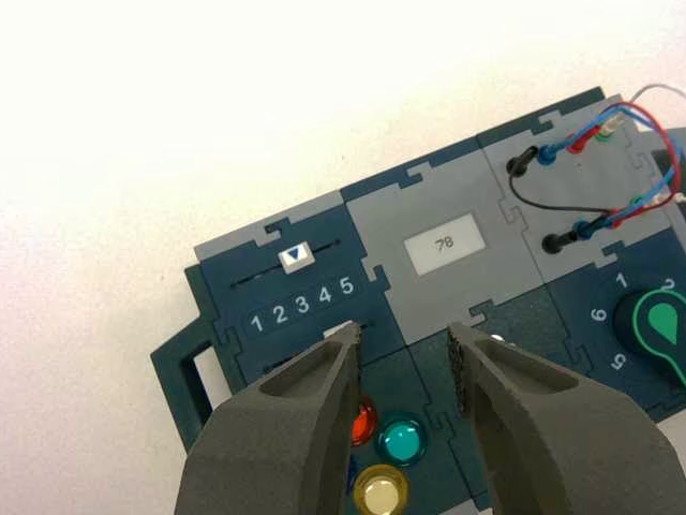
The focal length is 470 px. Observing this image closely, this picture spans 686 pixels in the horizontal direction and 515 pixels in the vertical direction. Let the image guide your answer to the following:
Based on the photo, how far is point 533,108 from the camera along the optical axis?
0.402 m

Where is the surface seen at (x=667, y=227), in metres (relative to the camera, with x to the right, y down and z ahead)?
(0.220, -0.020, 0.297)

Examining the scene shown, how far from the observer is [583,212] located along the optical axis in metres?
0.300

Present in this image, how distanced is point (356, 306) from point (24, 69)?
1.183 ft

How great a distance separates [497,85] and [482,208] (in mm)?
167

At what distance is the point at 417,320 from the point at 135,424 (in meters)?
0.241

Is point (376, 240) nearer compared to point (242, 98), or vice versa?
point (376, 240)

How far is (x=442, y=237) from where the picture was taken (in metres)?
0.299

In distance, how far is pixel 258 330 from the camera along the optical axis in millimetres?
290

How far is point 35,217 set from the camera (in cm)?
39.5

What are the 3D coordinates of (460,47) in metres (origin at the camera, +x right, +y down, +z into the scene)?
(0.106, -0.190, 0.410)

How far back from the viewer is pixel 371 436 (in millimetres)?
284

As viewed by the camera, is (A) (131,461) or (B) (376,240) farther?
(A) (131,461)

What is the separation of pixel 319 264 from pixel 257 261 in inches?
1.53

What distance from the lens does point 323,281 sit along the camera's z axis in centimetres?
29.3

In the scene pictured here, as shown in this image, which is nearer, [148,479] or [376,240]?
[376,240]

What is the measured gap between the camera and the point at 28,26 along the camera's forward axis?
0.418 meters

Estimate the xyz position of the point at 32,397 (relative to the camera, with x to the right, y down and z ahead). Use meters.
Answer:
(-0.240, 0.109, 0.375)

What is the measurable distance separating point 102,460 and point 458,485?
0.271m

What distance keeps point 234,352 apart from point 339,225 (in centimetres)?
10.2

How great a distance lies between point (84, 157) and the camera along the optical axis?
40.2 centimetres
